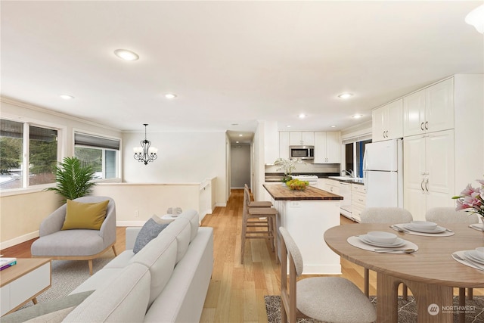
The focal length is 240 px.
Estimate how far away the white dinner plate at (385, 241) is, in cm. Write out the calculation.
Endpoints: (358, 237), (407, 241)
Actual size ~ 28.8 cm
Apparent size = sqrt((407 - 358)**2 + (241 - 237)**2) = 49 px
Depth = focal length * actual size / apparent size = 240 * 28.8 / 49 = 141.1 cm
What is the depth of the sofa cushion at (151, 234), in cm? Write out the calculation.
Endpoints: (165, 219), (133, 253)
Actual size ~ 39.9 cm
Apparent size = sqrt((165 - 133)**2 + (253 - 219)**2) = 47 px
Depth = focal length * actual size / apparent size = 240 * 39.9 / 47 = 203.7 cm
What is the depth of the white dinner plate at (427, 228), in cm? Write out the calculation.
Endpoints: (404, 227), (445, 227)
Actual size ~ 28.4 cm
Apparent size = 445 - 404 = 41 px
Depth = focal length * actual size / apparent size = 240 * 28.4 / 41 = 166.2 cm
